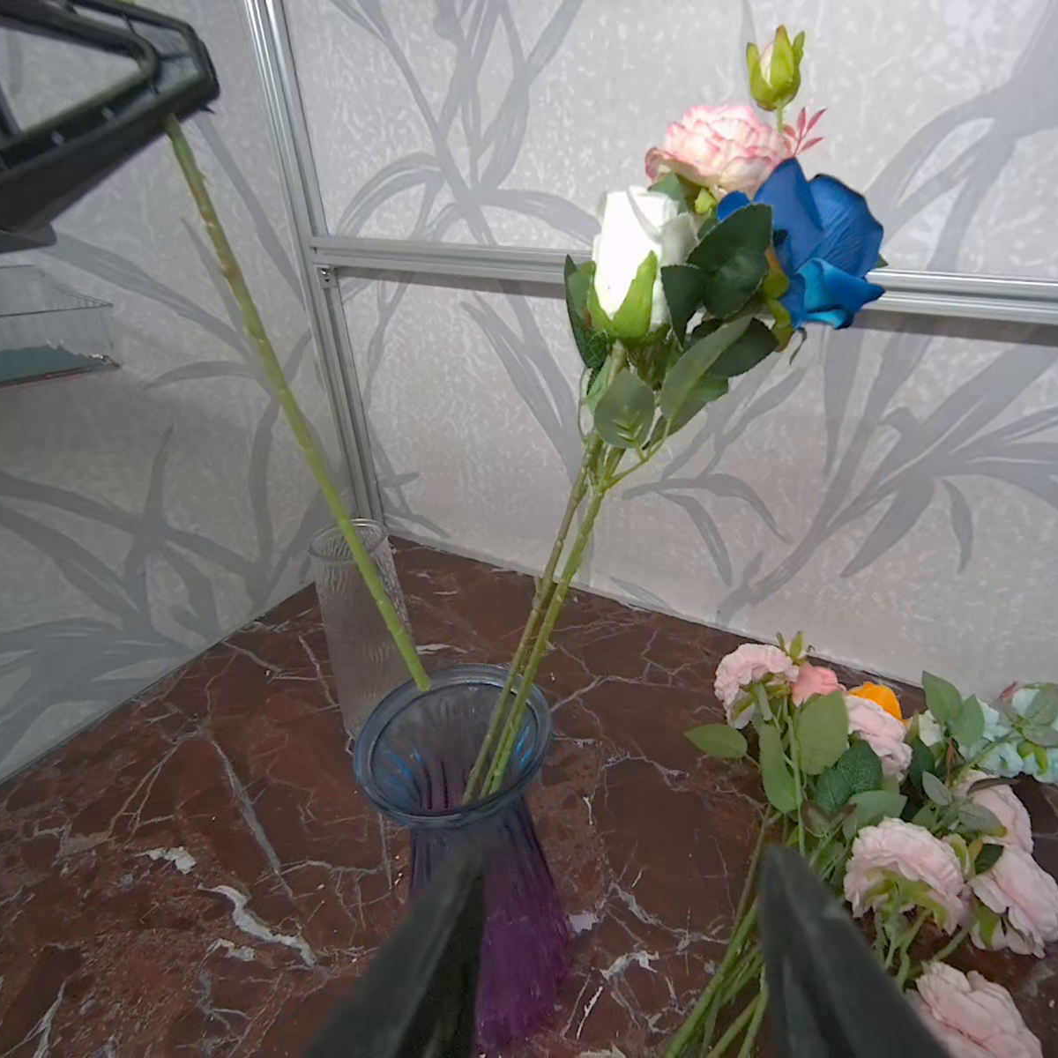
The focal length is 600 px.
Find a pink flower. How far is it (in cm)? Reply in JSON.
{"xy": [722, 148], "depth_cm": 26.2}
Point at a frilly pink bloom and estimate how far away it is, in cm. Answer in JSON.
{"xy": [898, 846], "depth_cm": 40.4}
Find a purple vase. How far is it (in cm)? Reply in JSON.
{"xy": [422, 733], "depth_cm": 34.3}
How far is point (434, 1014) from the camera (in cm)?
7.0
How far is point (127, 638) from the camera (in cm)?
71.1
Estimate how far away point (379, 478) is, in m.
0.960
